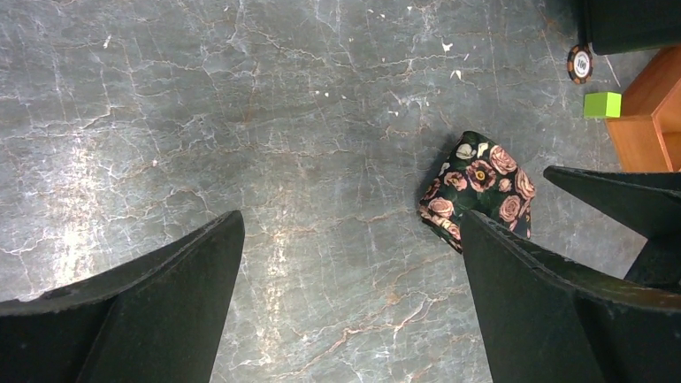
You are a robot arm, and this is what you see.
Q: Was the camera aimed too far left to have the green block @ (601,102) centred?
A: yes
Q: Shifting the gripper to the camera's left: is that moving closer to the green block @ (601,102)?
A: no
